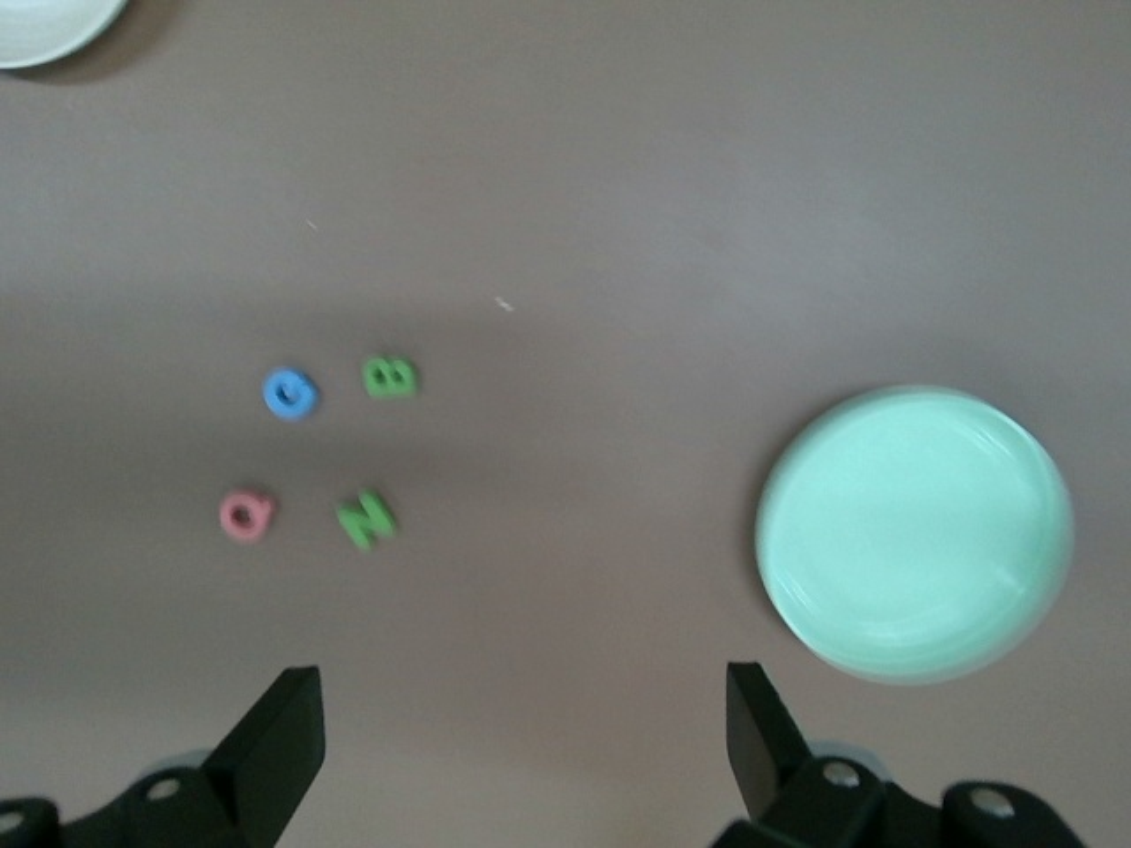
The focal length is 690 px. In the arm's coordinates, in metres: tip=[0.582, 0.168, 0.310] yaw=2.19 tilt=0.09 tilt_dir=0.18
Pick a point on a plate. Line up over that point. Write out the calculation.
Plate: at (912, 537)
Going straight down, the gripper lands at: (566, 427)
Offset right in the picture ~ 0.241 m
Offset up in the picture ~ -0.081 m
Picture right, in the arm's axes = (cos(yaw), sin(yaw)) = (cos(2.19), sin(2.19)) = (-0.580, 0.814)
Picture up, in the arm's axes = (-sin(yaw), cos(yaw)) = (-0.814, -0.580)
Move = offset right * picture right + offset up * picture up = 0.241 * (-0.580, 0.814) + (-0.081) * (-0.814, -0.580) = (-0.074, 0.243) m
New position = tip + move = (0.582, 0.168) + (-0.074, 0.243) = (0.508, 0.411) m
Distance to move = sqrt((-0.074)**2 + 0.243**2) = 0.254 m
Lined up before the move (within 0.02 m)? 0.254 >= 0.02, so no
